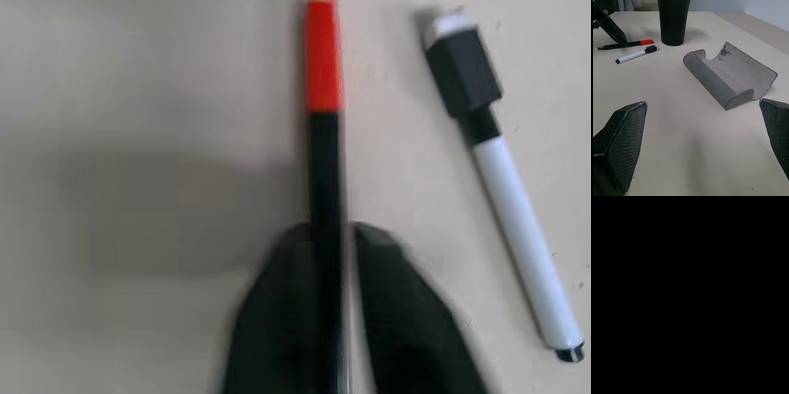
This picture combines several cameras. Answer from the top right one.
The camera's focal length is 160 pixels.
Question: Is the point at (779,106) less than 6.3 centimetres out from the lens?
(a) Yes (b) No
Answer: (b) No

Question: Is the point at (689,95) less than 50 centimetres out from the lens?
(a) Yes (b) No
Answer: (a) Yes

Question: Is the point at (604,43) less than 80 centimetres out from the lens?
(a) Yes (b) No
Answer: (a) Yes

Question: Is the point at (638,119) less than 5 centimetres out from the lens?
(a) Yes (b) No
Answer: (b) No

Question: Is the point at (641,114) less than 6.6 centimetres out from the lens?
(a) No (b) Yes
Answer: (a) No

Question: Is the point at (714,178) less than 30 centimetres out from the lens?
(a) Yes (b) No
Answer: (a) Yes

